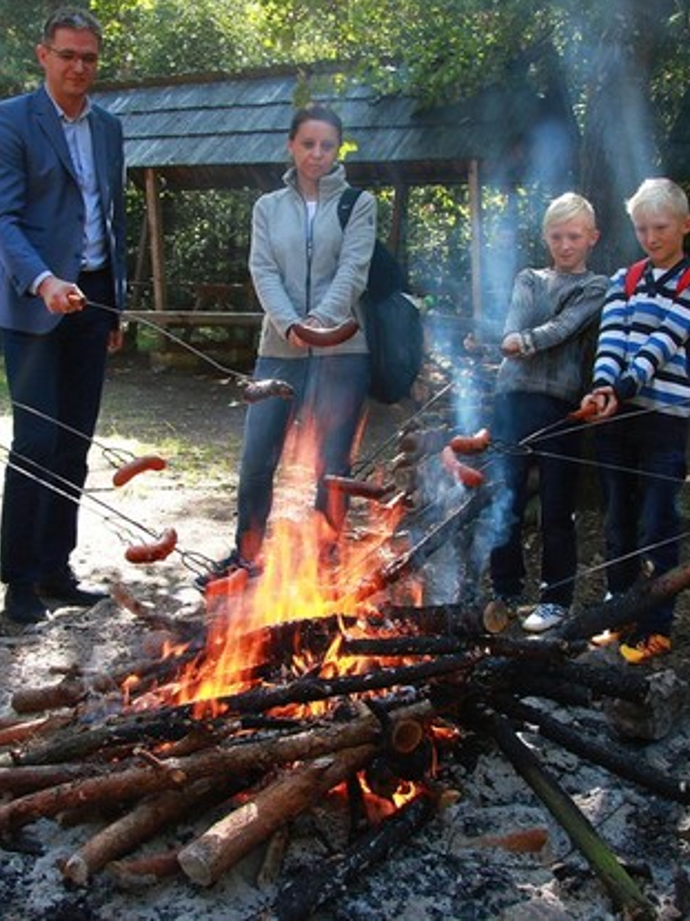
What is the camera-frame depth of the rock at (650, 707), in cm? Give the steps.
Edge pixels: (616, 733), (686, 684)
True size across the line of sight ~ 27.9 cm
Size in the image = sqrt((686 - 616)**2 + (733 - 684)**2) = 85 px
Focal length ~ 1050 px
Depth = focal length * true size / size in the image = 1050 * 27.9 / 85 = 344.6 cm
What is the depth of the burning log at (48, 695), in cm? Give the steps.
Edge pixels: (9, 704), (86, 689)
True size across the line of sight ~ 25.0 cm
Size in the image = sqrt((86 - 9)**2 + (704 - 689)**2) = 78 px
Depth = focal length * true size / size in the image = 1050 * 25.0 / 78 = 336.5 cm
